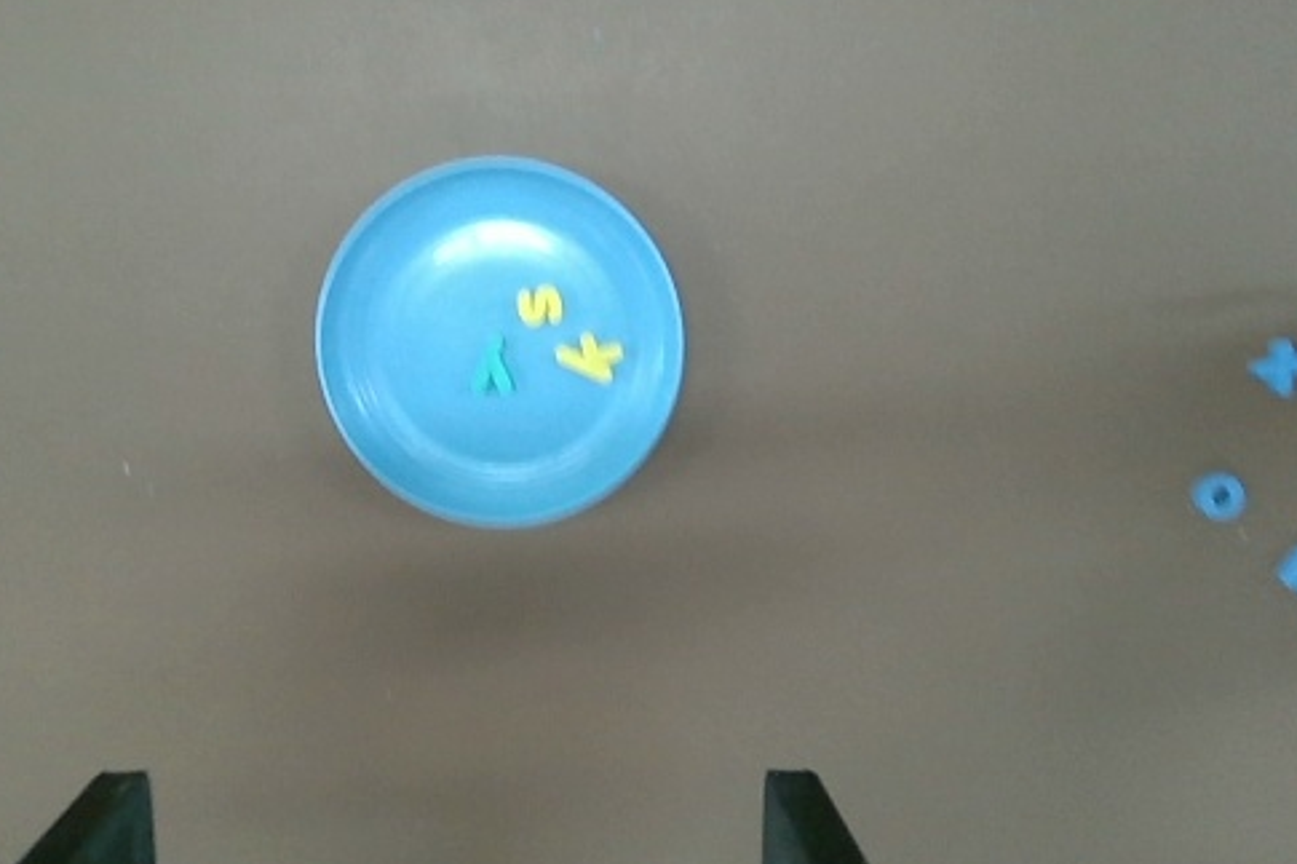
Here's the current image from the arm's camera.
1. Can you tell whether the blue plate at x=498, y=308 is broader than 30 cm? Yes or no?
No.
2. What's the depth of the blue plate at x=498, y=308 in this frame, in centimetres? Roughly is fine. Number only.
57
